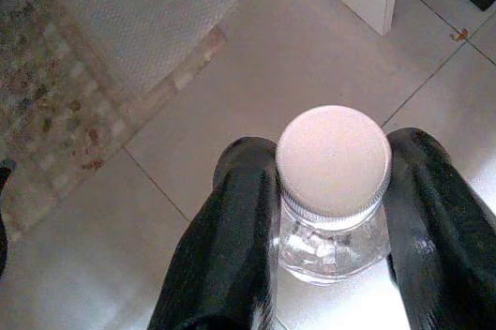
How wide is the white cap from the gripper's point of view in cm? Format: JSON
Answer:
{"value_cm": 2.5}
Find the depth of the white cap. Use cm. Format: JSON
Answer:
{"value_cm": 8.8}
